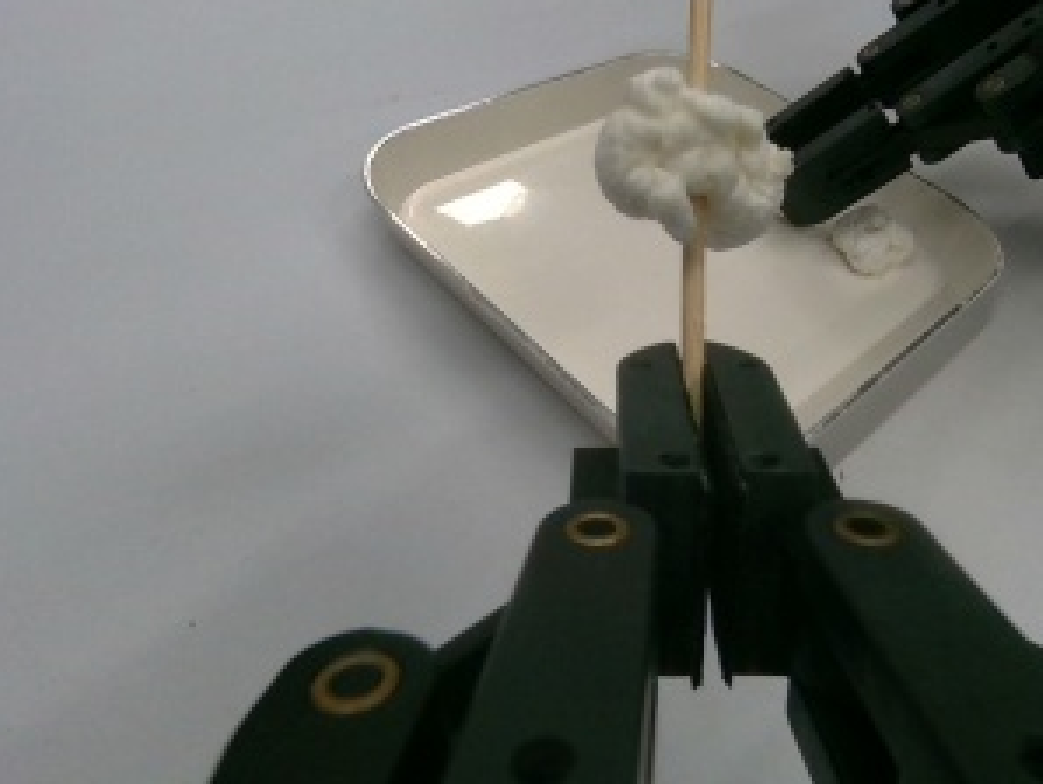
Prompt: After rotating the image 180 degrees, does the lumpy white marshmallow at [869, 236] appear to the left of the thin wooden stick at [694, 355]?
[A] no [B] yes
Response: B

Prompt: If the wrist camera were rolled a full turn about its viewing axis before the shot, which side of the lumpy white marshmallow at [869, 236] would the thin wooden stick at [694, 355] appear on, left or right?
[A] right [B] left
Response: B

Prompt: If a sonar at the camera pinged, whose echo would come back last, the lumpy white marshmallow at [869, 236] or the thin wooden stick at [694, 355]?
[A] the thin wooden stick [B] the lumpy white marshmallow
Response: B

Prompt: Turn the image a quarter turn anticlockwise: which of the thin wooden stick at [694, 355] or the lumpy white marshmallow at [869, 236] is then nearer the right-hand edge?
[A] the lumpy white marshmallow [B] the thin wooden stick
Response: B

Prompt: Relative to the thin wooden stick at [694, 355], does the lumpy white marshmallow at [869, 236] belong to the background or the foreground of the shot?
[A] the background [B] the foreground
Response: A

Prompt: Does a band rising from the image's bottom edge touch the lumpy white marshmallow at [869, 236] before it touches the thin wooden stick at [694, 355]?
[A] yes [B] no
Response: B

